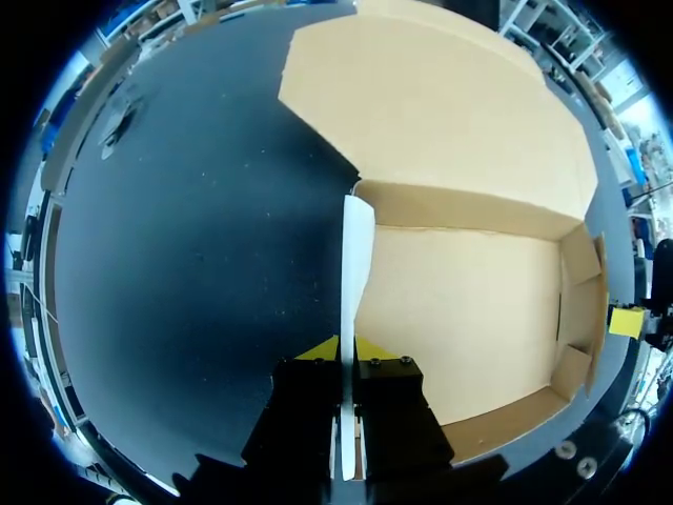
Estimate how far from the lens the spot at pixel 232,286 is. Answer in a sentence. Answer: The spot at pixel 232,286 sits about 11.9 cm away.
How far is the spot at pixel 409,419 from me, looking through this camera? Tell me briefly. Answer: Around 5.5 cm.
Determine whether the spot at pixel 404,363 is positioned at a distance of less than 20 cm from the camera. Answer: yep
Distance of the spot at pixel 249,298 from the lens? Answer in a sentence. Answer: The spot at pixel 249,298 sits about 11.9 cm away.
Please determine how far apart the spot at pixel 242,168 and the spot at pixel 404,363 are. Tell me briefly. Answer: roughly 14.6 cm
